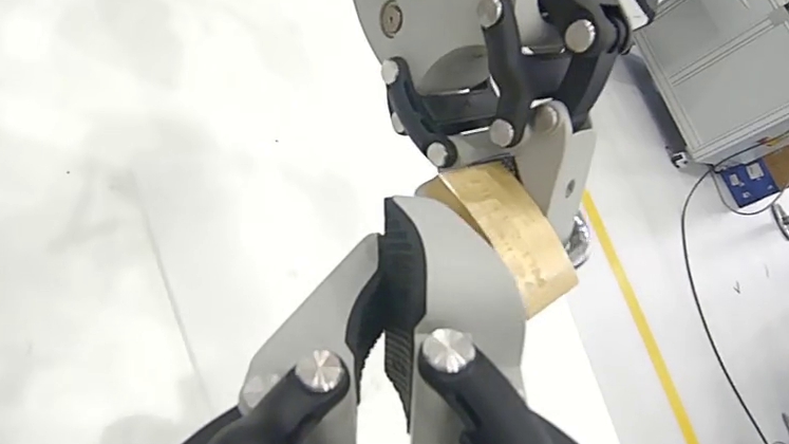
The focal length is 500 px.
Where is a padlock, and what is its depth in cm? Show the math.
Position in the image: (514, 236)
Endpoints: (457, 170), (562, 295)
Apparent size = √((562 - 457)² + (295 - 170)²) = 163 px
Physical size ≈ 5.1 cm
Distance from the camera = focal length · physical size / apparent size = 500 · 5.1 / 163 = 15.6 cm
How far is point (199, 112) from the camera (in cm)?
34.8
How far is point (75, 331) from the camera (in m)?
0.258
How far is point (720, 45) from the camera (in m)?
2.778
